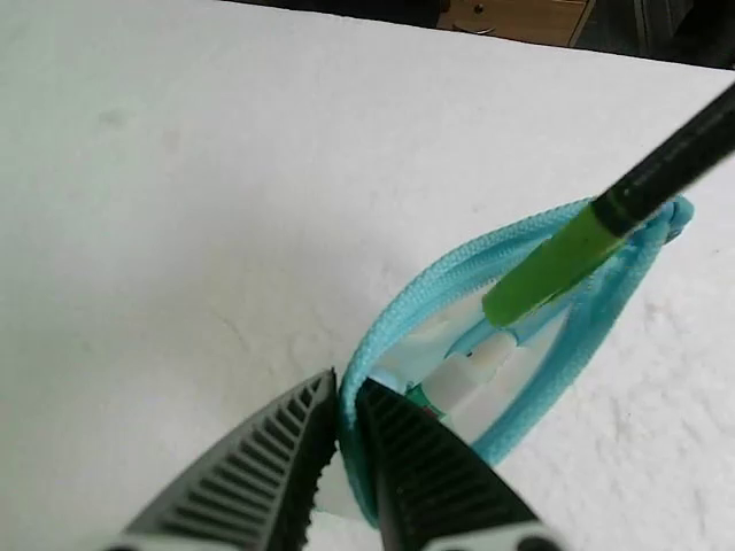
sensor-to-surface at (120, 21) distance: 45.3 centimetres
camera range to the surface at (168, 401): 32.7 centimetres
estimated 3D distance, the surface at (171, 224) to the surface at (98, 416): 13.8 centimetres
